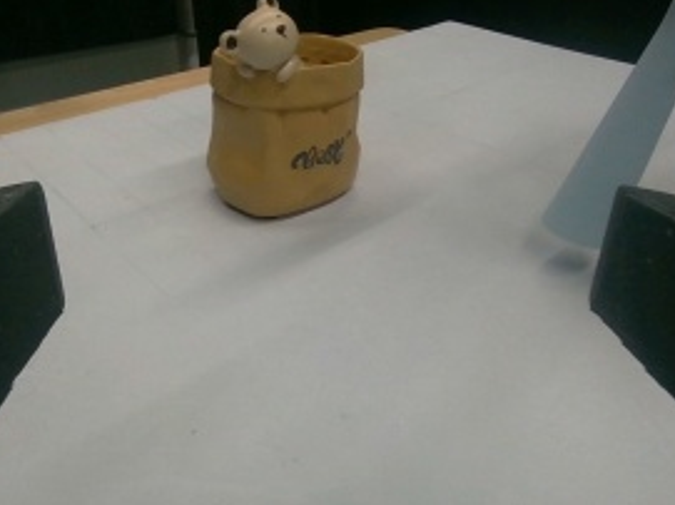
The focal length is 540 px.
- I want to know how far the surface at (354, 254) is from the camera. [metres] No need to be exact. Digits only.
= 0.26
- So is the pot @ (287, 143) further from the camera than 0.4 meters, would you say? (yes/no)
= no
- Distance of the brush handle @ (646, 100) from the lens? [metres] No need to be exact. Digits only.
= 0.22
- How far do you reckon the surface at (98, 406) is from the brush handle @ (646, 100)? [metres] No need to be exact. Digits only.
= 0.23
- Could you estimate how far the surface at (549, 277) is from the camera? [metres] No need to be exact. Digits only.
= 0.25
